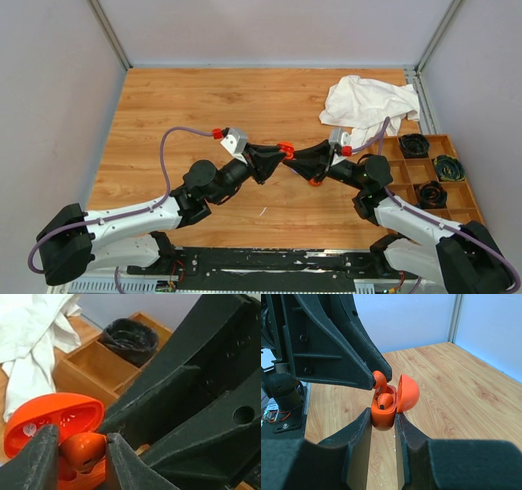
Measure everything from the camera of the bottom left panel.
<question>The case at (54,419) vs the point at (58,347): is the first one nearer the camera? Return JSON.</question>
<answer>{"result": true}</answer>
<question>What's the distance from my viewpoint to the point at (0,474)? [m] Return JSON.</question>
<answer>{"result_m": 0.094}</answer>
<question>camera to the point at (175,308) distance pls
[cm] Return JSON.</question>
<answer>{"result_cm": 74.7}</answer>
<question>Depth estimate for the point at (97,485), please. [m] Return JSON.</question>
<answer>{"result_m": 0.164}</answer>
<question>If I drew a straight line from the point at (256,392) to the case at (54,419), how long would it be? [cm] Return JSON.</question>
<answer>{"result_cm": 8.9}</answer>
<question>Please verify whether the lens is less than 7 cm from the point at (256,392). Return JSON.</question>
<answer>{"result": false}</answer>
